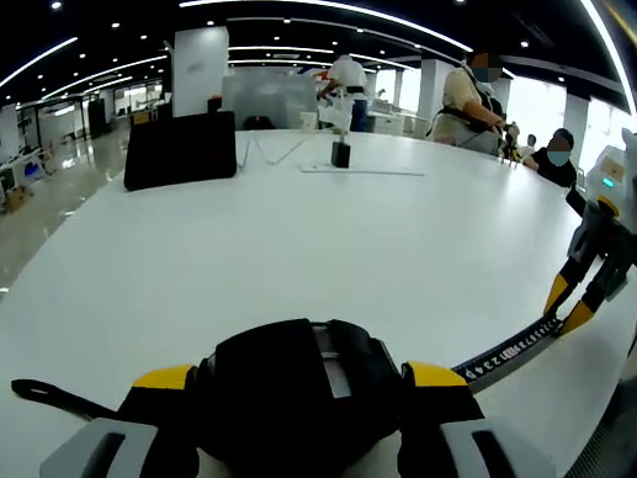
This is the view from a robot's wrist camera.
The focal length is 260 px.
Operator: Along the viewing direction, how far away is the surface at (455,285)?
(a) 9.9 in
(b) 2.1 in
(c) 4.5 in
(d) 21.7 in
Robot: (a) 9.9 in
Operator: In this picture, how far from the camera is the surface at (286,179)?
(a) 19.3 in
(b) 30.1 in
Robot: (a) 19.3 in
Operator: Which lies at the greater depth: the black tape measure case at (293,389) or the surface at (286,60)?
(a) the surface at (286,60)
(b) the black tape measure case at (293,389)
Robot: (a) the surface at (286,60)
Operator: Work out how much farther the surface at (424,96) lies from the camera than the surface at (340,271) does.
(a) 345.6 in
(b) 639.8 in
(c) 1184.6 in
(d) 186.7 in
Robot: (d) 186.7 in
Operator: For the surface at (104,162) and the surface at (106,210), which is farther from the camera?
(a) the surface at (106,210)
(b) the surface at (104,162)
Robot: (b) the surface at (104,162)
